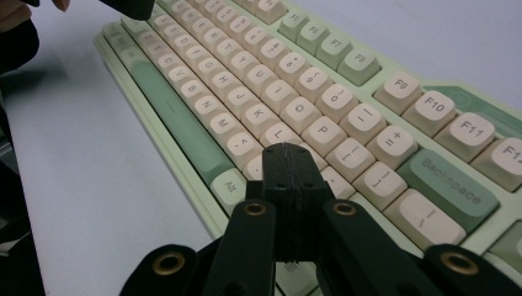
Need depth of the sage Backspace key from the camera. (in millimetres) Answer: 115 mm.
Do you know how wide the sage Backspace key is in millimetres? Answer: 18 mm.
